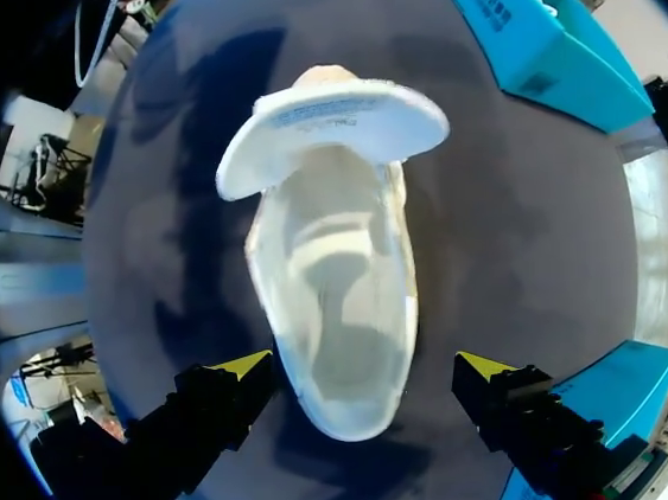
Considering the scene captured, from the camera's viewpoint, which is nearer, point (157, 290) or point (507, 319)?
point (507, 319)

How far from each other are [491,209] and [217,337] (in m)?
0.313

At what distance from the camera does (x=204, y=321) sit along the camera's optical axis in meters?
0.229

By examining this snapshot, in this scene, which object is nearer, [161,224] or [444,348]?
[444,348]

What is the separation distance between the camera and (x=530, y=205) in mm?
217

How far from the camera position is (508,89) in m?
0.217

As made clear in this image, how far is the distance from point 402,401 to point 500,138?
1.034 feet

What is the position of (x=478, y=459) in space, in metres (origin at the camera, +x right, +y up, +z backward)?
(0.181, -0.277, -0.199)

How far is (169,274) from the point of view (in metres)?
0.234

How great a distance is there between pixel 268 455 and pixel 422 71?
1.632ft

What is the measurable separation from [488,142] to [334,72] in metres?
0.190

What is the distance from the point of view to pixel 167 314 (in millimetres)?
232

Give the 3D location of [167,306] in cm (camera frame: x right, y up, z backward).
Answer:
(-19.0, -5.9, -23.2)

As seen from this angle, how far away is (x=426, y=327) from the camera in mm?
217

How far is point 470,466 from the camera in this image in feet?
0.652

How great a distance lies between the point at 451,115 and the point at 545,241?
0.183 m

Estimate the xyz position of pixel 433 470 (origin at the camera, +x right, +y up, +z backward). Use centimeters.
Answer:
(11.5, -27.9, -20.2)

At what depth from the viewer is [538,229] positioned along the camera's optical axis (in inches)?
8.47

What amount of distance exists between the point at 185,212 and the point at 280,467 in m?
0.316

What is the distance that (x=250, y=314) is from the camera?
0.742 ft
